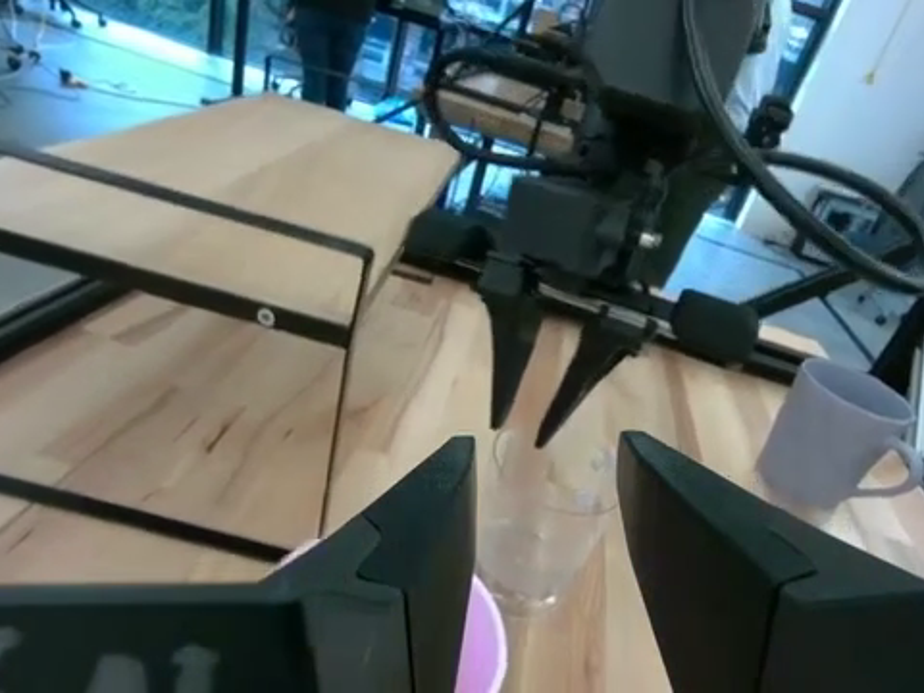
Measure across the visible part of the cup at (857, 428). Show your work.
Real span ~ 11.8 cm
Endpoints: (823, 508), (879, 379)
Span in the image = sqrt((879 - 823)**2 + (508 - 379)**2) = 141 px
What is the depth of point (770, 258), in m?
4.296
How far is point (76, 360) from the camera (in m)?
0.420
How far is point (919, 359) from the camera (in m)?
0.664
